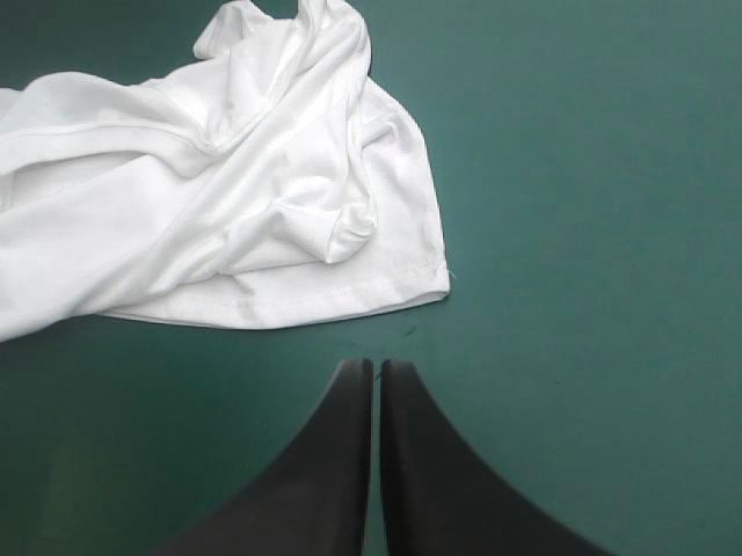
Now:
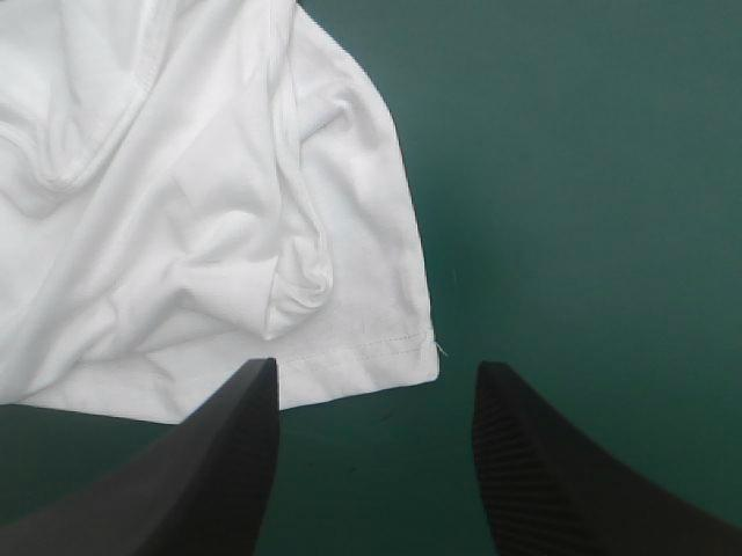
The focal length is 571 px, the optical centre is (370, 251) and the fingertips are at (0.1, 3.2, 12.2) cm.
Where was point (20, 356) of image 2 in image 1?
[150, 263]
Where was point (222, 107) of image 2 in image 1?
[318, 116]
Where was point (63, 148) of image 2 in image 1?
[217, 130]
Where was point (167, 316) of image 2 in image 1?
[261, 241]
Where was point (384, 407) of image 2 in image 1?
[410, 324]
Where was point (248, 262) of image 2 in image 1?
[321, 209]
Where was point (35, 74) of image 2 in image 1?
[201, 104]
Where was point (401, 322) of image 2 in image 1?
[423, 257]
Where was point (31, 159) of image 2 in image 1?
[193, 139]
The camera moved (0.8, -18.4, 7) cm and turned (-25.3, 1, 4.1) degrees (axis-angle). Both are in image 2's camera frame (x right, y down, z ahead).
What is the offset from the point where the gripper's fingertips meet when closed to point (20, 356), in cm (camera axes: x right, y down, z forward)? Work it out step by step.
Same point in image 1: (150, 263)
Lens distortion: small
With the camera's turn undone = (150, 263) rotated by (25.3, -1, -4.1) degrees = (110, 14)
Parallax in y = 14 - 356 = -342 px
Pixels from centre = 14 - 251 = -237 px
Depth = (focal length × move down - pixels from centre × move ahead) / parallax = (571 × (-18.4) - (-237) × 7) / (-342) = (-10506.4 - (-1659)) / (-342) = -8847.4 / (-342) = 25.9 cm
Right of the camera ≈ -15.7 cm
Down from the camera ≈ 4.7 cm
Offset = (right, down, depth) - fingertips = (-15.7, 4.7, 25.9) - (0.1, 3.2, 12.2) = (-15.8, 1.5, 13.7) cm
Between the fingers? no
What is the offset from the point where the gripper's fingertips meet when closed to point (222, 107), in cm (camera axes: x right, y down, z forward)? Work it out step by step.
Same point in image 1: (318, 116)
Lens distortion: small
With the camera's turn undone = (318, 116) rotated by (25.3, -1, -4.1) degrees = (271, -199)
Parallax in y = -199 - 107 = -306 px
Pixels from centre = -199 - 251 = -450 px
Depth = (focal length × move down - pixels from centre × move ahead) / parallax = (571 × (-18.4) - (-450) × 7) / (-306) = (-10506.4 - (-3150)) / (-306) = -7356.4 / (-306) = 24.0 cm
Right of the camera = (x - centre x) × depth / focal length = (222 - 370) × 24.0 / 571 = -6.2 cm
Down from the camera = (y - centre y) × depth / focal length = (107 - 251) × 24.0 / 571 = -6.1 cm
Offset = (right, down, depth) - fingertips = (-6.2, -6.1, 24.0) - (0.1, 3.2, 12.2) = (-6.3, -9.3, 11.8) cm
Between the fingers? no
